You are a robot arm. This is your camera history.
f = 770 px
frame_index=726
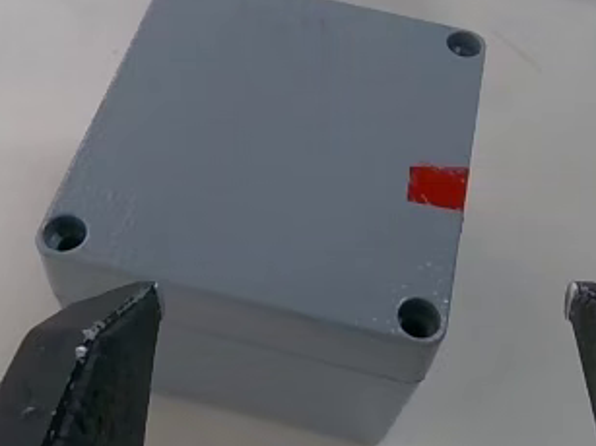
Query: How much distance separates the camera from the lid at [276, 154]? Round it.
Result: 14 cm
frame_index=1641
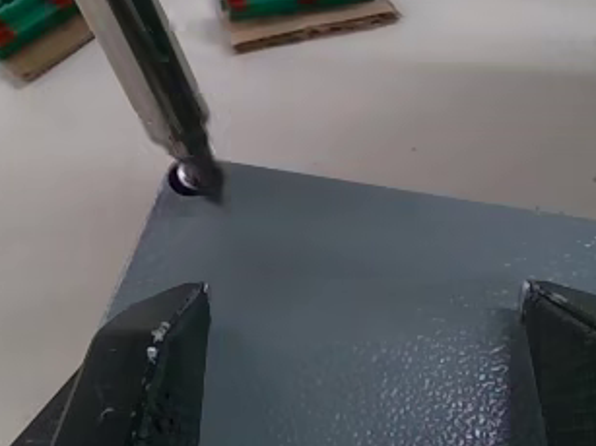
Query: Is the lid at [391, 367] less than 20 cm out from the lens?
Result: yes
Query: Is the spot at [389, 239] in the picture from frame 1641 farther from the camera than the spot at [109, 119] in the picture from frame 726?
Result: no
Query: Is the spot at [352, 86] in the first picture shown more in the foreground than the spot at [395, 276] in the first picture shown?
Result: no
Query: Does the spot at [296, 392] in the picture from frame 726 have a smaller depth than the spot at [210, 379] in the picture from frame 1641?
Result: no
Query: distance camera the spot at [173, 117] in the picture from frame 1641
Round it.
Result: 11 cm
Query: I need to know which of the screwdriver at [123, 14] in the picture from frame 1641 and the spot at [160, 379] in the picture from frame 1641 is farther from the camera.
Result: the screwdriver at [123, 14] in the picture from frame 1641
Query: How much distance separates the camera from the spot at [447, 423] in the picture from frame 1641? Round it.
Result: 9 cm
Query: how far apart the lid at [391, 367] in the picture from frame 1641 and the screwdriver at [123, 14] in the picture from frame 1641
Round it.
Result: 6 cm
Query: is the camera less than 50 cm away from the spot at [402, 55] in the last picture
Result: yes
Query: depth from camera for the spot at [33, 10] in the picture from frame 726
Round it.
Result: 24 cm
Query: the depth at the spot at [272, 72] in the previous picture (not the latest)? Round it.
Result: 16 cm
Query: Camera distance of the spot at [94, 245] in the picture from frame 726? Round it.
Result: 13 cm
